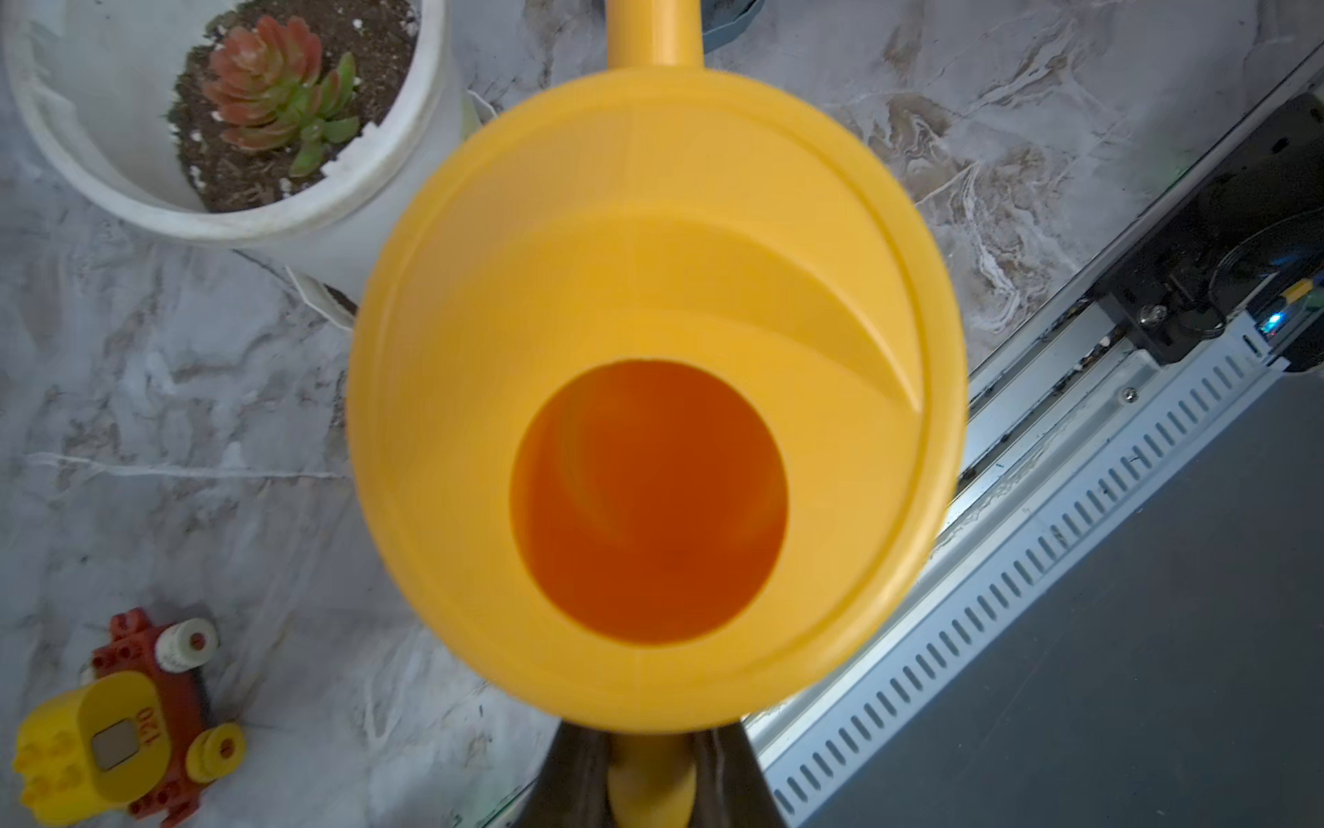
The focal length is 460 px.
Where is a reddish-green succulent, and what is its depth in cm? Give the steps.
Location: (269, 96)
Opposite edges: (243, 150), (320, 43)
Size in the image = √((320 - 243)² + (150 - 43)²) = 132 px
Actual size ≈ 5.8 cm
Depth = focal length × actual size / size in the image = 460 × 5.8 / 132 = 20.2 cm
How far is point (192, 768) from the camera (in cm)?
26.8
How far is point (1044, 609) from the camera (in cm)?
30.4
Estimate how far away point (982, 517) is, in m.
0.307
